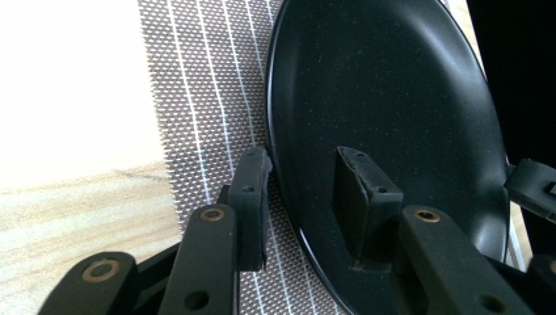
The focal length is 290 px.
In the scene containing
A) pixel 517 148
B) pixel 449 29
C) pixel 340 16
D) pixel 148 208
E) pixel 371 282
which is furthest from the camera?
pixel 517 148

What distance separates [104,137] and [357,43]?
0.15 meters

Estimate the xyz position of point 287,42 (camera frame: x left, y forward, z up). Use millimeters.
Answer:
(-4, 128, 52)

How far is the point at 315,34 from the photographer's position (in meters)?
0.15

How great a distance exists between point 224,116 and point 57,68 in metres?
0.06

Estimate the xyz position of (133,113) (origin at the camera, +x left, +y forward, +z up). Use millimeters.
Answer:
(53, 104, 16)

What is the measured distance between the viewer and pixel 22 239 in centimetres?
8.2

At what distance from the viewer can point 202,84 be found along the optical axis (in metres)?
0.12

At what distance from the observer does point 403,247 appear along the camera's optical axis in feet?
0.22

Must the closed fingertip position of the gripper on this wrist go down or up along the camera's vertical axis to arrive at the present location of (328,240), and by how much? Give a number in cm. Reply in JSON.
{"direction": "down", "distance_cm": 2.6}

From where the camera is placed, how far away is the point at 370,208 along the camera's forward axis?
0.07m

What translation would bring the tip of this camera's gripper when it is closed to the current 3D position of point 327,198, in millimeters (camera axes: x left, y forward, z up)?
(-13, 16, -11)

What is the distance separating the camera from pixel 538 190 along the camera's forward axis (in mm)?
183

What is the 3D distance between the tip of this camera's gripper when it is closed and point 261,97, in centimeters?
4.3

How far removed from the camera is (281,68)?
126 mm

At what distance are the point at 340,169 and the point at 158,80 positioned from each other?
0.08 m

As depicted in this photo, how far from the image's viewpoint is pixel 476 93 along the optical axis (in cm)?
21.5

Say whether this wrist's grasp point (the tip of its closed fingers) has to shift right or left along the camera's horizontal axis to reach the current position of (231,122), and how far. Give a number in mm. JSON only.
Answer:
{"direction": "left", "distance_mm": 30}

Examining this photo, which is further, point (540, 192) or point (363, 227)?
point (540, 192)

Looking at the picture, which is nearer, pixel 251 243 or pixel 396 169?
pixel 251 243

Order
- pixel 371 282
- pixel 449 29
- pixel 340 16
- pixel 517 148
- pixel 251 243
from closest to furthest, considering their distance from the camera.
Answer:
pixel 251 243 → pixel 371 282 → pixel 340 16 → pixel 449 29 → pixel 517 148

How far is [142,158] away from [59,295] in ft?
0.20

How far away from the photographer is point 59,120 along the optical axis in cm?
9.1

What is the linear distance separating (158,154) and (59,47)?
0.05m

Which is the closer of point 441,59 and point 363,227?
point 363,227

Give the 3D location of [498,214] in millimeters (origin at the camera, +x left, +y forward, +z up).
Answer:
(-157, 201, -40)

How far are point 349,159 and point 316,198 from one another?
0.03 meters
